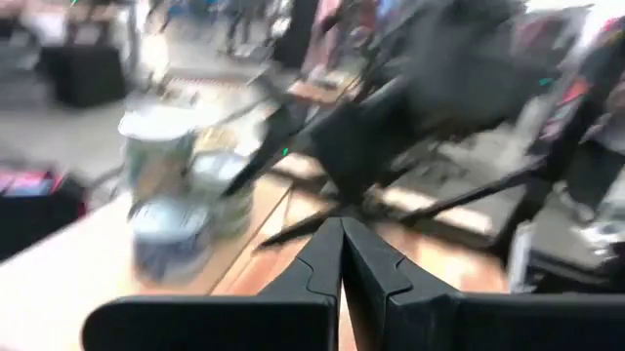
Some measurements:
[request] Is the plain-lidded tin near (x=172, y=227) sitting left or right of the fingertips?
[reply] Left.
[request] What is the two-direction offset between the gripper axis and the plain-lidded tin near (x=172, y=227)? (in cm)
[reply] Left by 16.5cm / down by 11.2cm.
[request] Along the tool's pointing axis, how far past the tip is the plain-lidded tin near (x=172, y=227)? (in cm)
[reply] 20.7cm.
